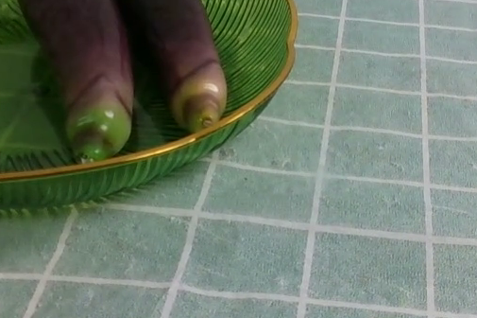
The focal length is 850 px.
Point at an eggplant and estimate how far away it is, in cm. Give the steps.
Location: (66, 3)
Endpoints: (49, 63), (126, 35)
Apparent size = sqrt((126 - 49)**2 + (63 - 35)**2) = 82 px
True size ~ 3.8 cm
Distance = focal length * true size / apparent size = 850 * 3.8 / 82 = 39.4 cm
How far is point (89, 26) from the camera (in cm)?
40.3
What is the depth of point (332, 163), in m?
0.395
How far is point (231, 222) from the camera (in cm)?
35.5
